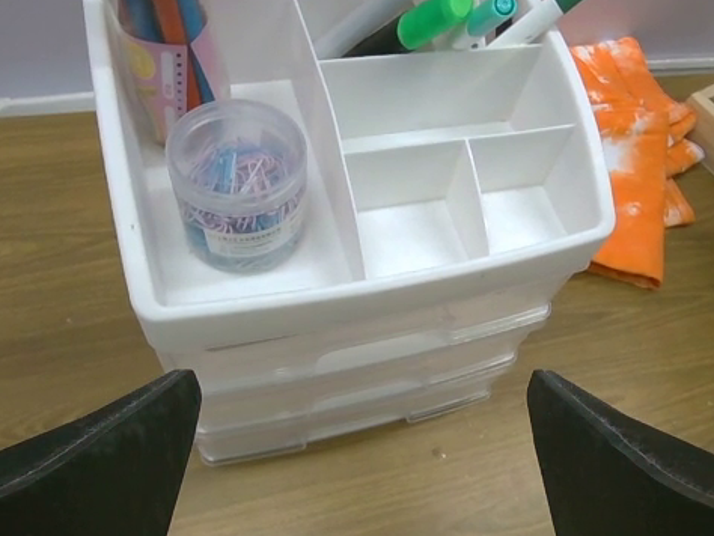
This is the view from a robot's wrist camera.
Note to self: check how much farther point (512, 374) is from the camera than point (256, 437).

Roughly 9.4 cm farther from the camera.

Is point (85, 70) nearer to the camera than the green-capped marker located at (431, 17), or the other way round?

Going with the green-capped marker located at (431, 17).

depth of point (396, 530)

Somewhere near 41.8 cm.

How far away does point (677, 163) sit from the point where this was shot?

Estimated at 63.6 cm.

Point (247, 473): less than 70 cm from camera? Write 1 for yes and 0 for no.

1

